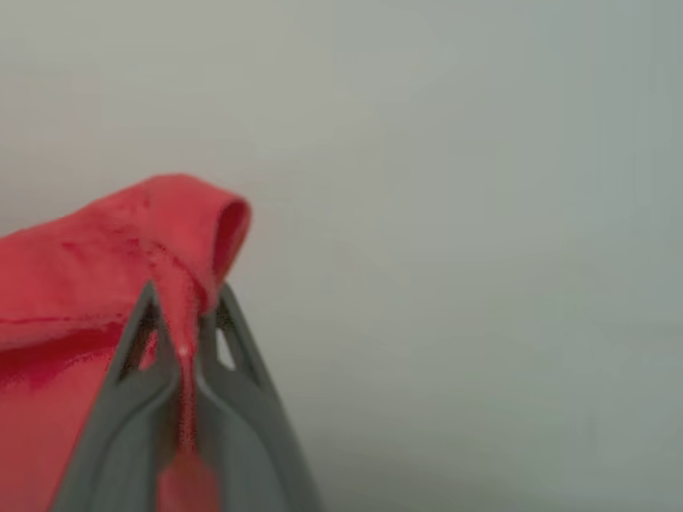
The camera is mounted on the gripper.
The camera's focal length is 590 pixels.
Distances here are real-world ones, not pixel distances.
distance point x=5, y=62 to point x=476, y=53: 209 millimeters.
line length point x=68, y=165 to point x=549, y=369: 290 millimeters.
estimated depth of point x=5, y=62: 251 millimeters.
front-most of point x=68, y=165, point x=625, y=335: Point x=68, y=165.
